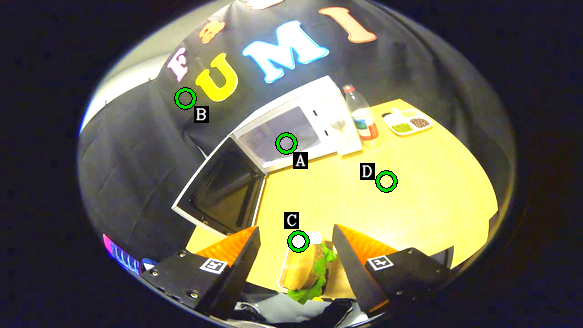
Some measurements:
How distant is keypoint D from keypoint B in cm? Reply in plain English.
Best guess: 122.2cm.
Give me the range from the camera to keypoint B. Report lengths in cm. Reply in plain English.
Its depth is about 70.6cm.
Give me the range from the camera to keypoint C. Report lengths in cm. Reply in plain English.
Roughly 27.2cm from the viewpoint.
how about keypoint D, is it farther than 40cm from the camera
No.
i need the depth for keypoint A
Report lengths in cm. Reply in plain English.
About 58.0cm from the camera.
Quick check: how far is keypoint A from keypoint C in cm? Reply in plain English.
Around 42.3cm, point to point.
